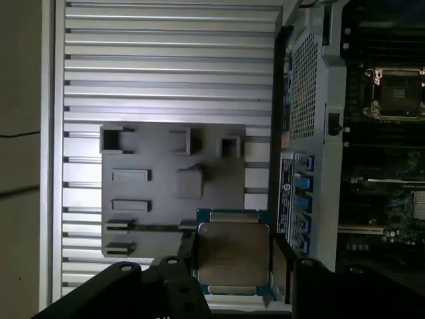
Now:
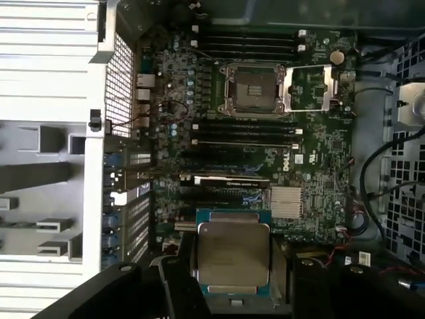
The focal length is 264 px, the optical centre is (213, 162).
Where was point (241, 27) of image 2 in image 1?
[387, 30]
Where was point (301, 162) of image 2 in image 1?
out of view
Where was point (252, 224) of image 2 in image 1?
moved
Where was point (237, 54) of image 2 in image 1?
[383, 57]
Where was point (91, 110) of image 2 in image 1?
[330, 114]
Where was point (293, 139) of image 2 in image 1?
out of view
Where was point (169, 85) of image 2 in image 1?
hidden
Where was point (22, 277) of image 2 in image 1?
hidden
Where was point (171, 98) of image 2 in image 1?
hidden
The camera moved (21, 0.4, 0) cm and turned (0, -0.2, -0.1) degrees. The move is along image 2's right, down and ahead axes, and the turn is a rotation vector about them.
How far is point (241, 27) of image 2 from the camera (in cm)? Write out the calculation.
In image 1: (387, 30)
Lens distortion: small
With the camera's turn undone = (387, 30) rotated by (0, 0.2, 0.1) degrees = (389, 30)
Shift in x = 389 − 241 = 148 px
Pixels from centre = 389 − 213 = 176 px
Depth = (focal length × move right − pixels from centre × move ahead) / shift = (264 × 21 − 176 × 0) / 148 = (5544 − 0) / 148 = 5544 / 148 = 37.5 cm
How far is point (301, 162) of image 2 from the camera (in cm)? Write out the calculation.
In image 1: out of view, so can't triangulate
Depth ≈ 37.9 cm
